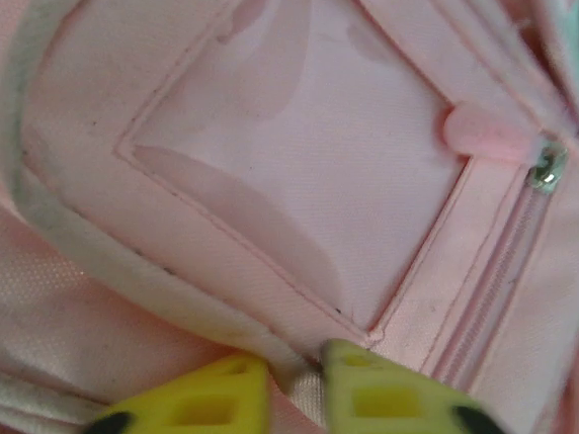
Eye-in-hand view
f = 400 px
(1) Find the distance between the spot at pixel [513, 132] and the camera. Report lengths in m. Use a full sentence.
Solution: In this image, the depth of the spot at pixel [513, 132] is roughly 0.135 meters.
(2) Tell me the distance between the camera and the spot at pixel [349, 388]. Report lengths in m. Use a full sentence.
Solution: The spot at pixel [349, 388] lies at roughly 0.069 meters from the camera.
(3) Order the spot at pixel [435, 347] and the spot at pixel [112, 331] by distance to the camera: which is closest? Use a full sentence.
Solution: Depth-wise, of the spot at pixel [435, 347] and the spot at pixel [112, 331], the nearer is the spot at pixel [112, 331].
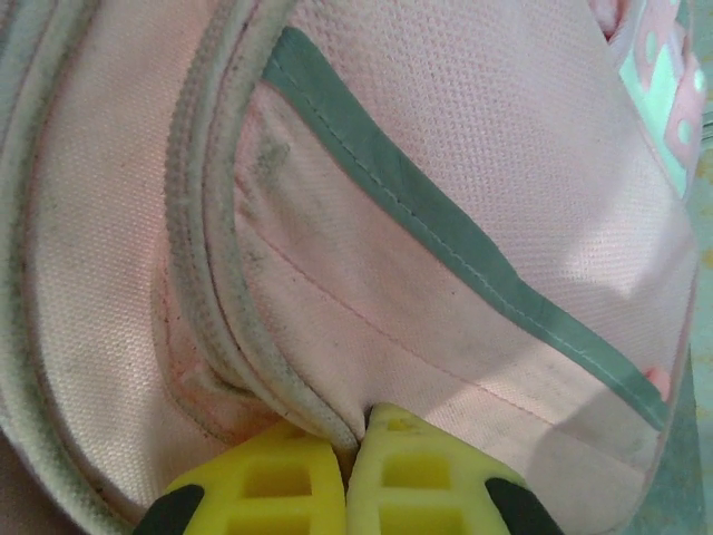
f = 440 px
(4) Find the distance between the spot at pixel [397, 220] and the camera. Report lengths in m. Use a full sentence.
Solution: In this image, the depth of the spot at pixel [397, 220] is roughly 0.087 meters.
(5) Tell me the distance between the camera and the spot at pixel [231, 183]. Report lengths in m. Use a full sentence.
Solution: The spot at pixel [231, 183] lies at roughly 0.070 meters from the camera.
